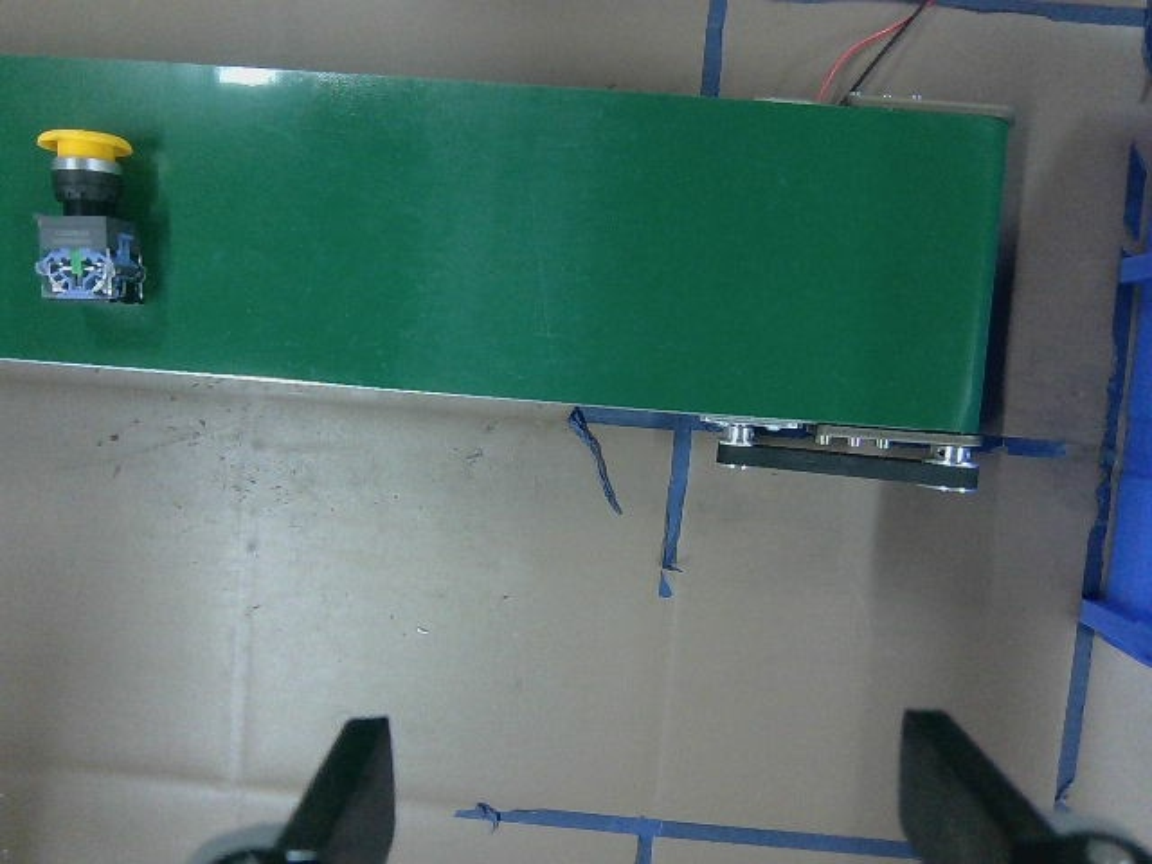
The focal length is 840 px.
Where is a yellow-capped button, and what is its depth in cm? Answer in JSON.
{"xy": [65, 143], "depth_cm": 38.5}
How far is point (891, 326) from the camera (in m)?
0.394
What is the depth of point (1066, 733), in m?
0.472
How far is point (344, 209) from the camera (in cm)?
40.2
